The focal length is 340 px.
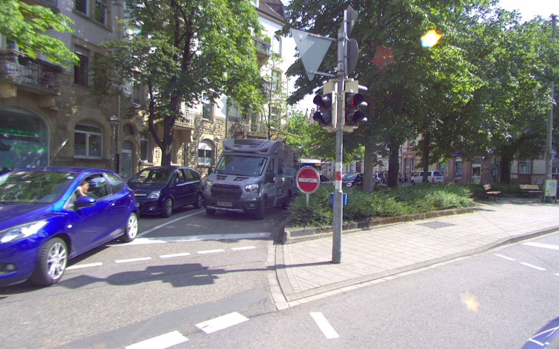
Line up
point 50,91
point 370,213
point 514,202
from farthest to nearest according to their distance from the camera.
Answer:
point 514,202, point 50,91, point 370,213

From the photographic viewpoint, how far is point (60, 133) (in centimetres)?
1588

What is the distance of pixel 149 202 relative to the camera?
382 inches

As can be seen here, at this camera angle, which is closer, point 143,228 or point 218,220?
point 143,228

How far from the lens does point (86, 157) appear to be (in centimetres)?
1756

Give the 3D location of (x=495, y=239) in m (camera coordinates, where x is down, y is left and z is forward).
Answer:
(1.46, -4.99, 7.98)

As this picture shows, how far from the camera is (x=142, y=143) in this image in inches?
873

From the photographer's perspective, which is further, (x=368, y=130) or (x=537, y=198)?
(x=537, y=198)

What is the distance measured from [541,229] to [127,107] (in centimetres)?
1685

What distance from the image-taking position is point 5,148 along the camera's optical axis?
13.2m

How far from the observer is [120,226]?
6.14m

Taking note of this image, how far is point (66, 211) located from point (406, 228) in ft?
25.5

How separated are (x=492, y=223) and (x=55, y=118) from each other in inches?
713

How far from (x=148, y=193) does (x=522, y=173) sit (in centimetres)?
4627

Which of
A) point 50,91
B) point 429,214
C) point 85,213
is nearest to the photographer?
point 85,213

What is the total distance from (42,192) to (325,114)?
194 inches

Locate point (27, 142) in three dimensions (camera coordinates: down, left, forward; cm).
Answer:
(-132, 1087, 1418)

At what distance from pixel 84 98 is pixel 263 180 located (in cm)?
1223

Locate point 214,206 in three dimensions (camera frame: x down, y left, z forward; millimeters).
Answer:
(940, 1988, 10226)

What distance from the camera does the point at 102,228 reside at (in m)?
5.35

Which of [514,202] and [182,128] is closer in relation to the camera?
[514,202]

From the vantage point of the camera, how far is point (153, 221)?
9.20 metres

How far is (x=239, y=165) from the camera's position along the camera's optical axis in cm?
1225
